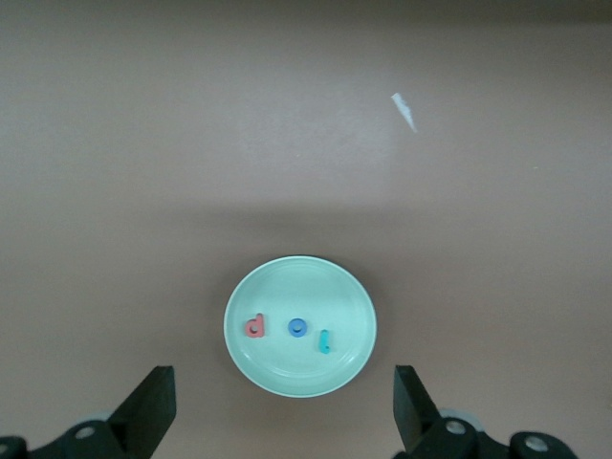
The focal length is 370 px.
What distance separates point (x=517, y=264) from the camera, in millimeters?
491 millimeters
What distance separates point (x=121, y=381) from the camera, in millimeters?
526 millimeters
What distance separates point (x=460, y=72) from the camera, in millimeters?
449 millimeters
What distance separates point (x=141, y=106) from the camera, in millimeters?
459 millimeters
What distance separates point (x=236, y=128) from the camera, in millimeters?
463 millimeters
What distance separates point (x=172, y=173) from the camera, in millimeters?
474 millimeters
